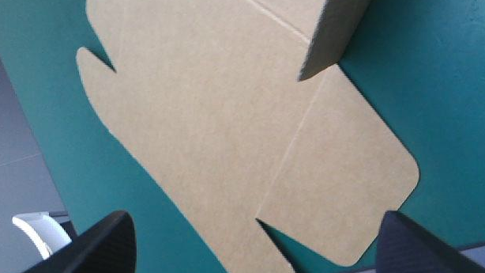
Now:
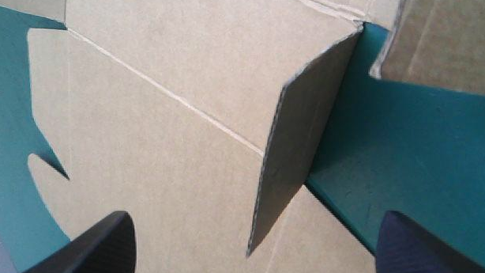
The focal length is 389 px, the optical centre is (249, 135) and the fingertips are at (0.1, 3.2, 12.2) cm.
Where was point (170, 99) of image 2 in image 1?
out of view
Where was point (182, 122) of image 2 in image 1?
[234, 12]
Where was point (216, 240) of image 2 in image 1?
[250, 120]
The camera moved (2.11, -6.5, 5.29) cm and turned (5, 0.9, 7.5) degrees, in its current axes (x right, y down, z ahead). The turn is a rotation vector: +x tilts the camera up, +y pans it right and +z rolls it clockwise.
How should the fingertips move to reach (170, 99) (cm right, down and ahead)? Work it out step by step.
Match in image 1: out of view, so can't triangulate
Depth ≈ 30.4 cm
Right of the camera = (x − centre x) × depth / focal length = (170 − 249) × 30.4 / 389 = -6.2 cm
Down from the camera = (y − centre y) × depth / focal length = (99 − 135) × 30.4 / 389 = -2.8 cm
Offset = (right, down, depth) − fingertips = (-6.2, -2.8, 30.4) − (0.1, 3.2, 12.2) = (-6.3, -6.0, 18.2) cm
Between the fingers? no
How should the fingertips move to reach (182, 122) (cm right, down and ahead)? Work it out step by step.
Match in image 1: (234, 12)
Lens distortion: small
With the camera's turn undone = (234, 12) rotated by (-5, -0.9, -7.5) degrees = (215, 52)
Parallax in y = 52 − 122 = -70 px
Pixels from centre = 52 − 135 = -83 px
Depth = (focal length × move down − pixels from centre × move ahead) / parallax = (389 × (-6.5) − (-83) × 5.29) / (-70) = (-2528.5 − (-439.07)) / (-70) = -2089.43 / (-70) = 29.8 cm
Right of the camera = (x − centre x) × depth / focal length = (182 − 249) × 29.8 / 389 = -5.1 cm
Down from the camera = (y − centre y) × depth / focal length = (122 − 135) × 29.8 / 389 = -1.0 cm
Offset = (right, down, depth) − fingertips = (-5.1, -1.0, 29.8) − (0.1, 3.2, 12.2) = (-5.2, -4.2, 17.6) cm
Between the fingers? no
